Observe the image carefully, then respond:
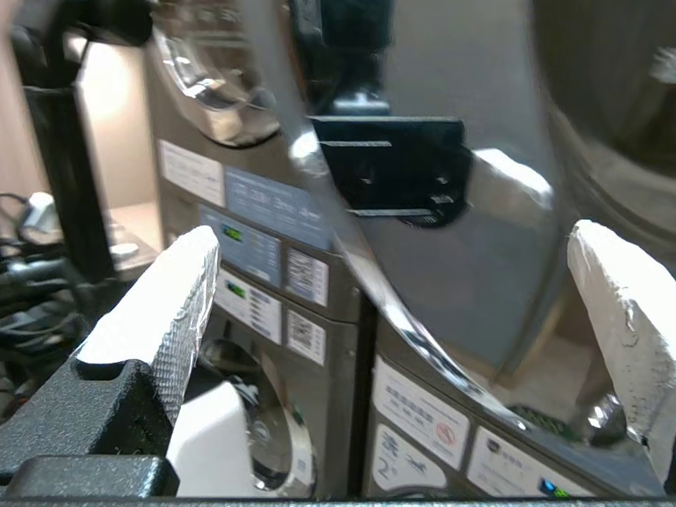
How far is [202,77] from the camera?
0.920 meters

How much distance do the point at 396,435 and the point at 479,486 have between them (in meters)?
0.167

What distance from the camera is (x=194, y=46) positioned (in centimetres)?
92.0

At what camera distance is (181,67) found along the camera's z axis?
950mm

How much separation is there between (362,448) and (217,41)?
2.803 ft

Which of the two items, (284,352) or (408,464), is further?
(284,352)

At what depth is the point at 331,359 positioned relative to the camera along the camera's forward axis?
879 millimetres

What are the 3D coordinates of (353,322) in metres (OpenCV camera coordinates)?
(0.028, 0.124, 0.821)

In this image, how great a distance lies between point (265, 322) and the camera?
99.4cm

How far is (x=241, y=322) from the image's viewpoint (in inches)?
42.75

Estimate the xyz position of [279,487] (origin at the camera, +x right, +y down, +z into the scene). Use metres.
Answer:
(-0.151, 0.605, 1.185)

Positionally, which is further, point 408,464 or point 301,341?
point 301,341

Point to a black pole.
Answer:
(67, 197)

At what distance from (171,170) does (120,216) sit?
59.5 centimetres

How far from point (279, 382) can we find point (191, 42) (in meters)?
0.739

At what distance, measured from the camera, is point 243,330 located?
1.087 m

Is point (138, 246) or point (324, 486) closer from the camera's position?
point (324, 486)

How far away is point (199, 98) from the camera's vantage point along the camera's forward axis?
932 mm
